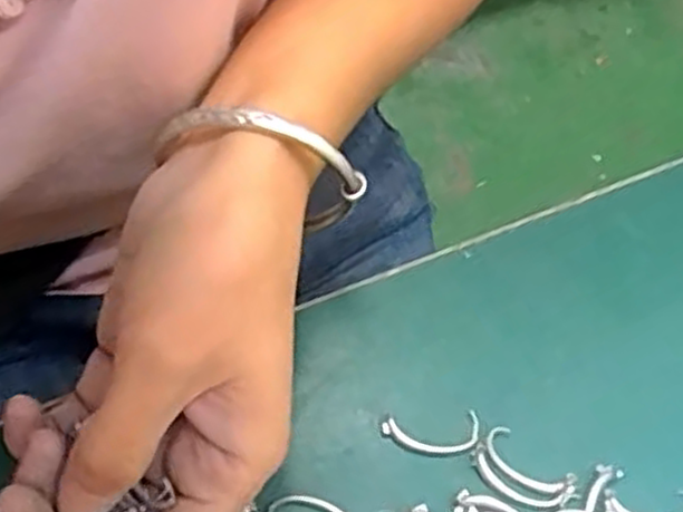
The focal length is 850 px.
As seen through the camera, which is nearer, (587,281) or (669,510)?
(669,510)

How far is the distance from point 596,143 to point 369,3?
3.132ft

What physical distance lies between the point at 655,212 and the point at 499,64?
3.115 feet

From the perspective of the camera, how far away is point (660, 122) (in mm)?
1217

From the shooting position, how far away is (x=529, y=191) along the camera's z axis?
1.15 m

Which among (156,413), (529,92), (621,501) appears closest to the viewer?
(156,413)

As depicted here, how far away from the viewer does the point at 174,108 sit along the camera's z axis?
0.893ft

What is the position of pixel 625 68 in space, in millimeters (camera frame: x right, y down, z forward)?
(406, -269, 1254)

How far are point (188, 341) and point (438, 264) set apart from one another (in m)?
0.13

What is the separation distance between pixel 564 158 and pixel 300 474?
3.173 feet

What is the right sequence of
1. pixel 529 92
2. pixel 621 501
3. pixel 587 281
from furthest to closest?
pixel 529 92, pixel 587 281, pixel 621 501

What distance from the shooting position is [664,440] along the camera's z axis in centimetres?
28.3

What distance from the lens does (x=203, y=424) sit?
21.6 cm

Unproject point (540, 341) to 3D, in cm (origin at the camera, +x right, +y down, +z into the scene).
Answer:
(6.8, 2.9, 29.6)

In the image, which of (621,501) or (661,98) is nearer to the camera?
(621,501)

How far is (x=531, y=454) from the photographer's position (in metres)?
0.28

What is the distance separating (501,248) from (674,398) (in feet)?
0.25

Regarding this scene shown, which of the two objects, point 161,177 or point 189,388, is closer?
point 189,388

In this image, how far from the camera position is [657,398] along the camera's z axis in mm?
290

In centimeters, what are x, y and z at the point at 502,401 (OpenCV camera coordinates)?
(5.3, 4.8, 28.7)

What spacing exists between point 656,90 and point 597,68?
3.42 inches

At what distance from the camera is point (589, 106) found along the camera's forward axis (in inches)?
47.83

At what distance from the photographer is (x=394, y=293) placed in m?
0.30
